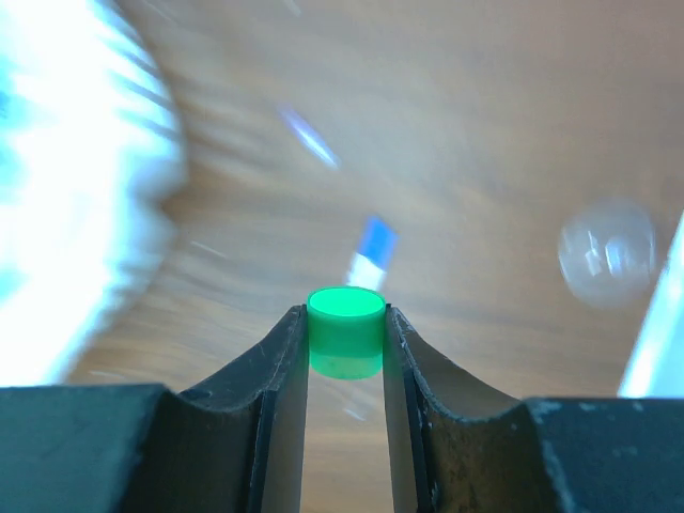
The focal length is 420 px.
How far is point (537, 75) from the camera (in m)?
0.316
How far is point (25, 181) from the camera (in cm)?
26.1
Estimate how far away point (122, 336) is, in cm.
34.1
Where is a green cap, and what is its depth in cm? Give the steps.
Location: (345, 333)
Edge pixels: (346, 286), (346, 378)
Span in pixels = 378 − 286 = 92 px
Physical span ≈ 3.2 cm
Depth = focal length × physical span / span in pixels = 420 × 3.2 / 92 = 14.6 cm
